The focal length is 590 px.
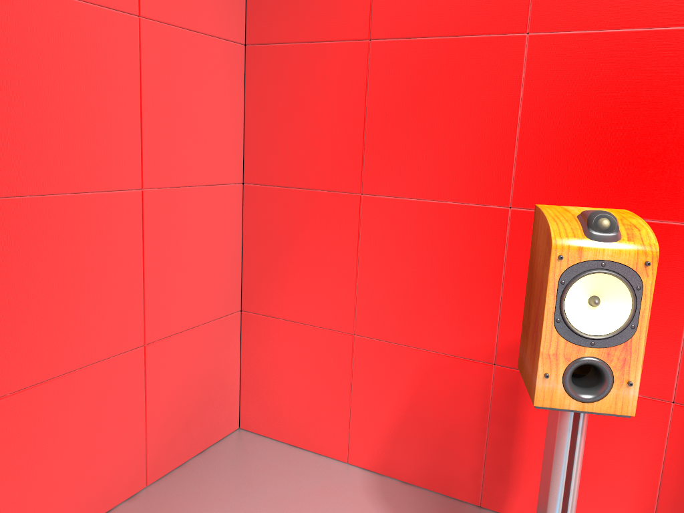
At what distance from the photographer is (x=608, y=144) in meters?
1.63

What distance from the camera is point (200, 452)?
2222mm

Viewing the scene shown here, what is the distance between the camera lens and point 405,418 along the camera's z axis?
81.0 inches

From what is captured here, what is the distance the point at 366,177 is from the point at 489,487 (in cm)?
110

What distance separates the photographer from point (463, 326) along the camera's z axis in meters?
1.91

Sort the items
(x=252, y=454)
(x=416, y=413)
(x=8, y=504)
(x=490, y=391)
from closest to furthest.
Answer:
(x=8, y=504)
(x=490, y=391)
(x=416, y=413)
(x=252, y=454)

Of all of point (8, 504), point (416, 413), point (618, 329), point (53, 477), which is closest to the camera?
point (618, 329)

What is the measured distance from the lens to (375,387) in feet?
6.87

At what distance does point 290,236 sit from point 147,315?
1.90ft

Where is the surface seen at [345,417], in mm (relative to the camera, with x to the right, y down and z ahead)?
(11, 592, 2175)

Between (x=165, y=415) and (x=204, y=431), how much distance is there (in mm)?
242

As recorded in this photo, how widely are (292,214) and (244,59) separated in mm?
594

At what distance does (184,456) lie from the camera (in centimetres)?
215

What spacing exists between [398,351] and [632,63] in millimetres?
1115

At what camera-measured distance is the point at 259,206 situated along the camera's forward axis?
7.28 ft

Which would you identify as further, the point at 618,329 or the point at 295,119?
the point at 295,119

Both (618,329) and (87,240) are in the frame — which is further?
(87,240)

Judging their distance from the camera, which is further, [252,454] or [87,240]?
[252,454]

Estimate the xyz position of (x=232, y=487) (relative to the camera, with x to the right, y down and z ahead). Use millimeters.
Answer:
(-371, 787, 2015)

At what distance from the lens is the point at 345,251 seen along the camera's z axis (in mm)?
2074

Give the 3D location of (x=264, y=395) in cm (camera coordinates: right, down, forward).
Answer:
(-30, 55, 234)

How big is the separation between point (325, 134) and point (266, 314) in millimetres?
726

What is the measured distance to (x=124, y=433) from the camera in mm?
1873
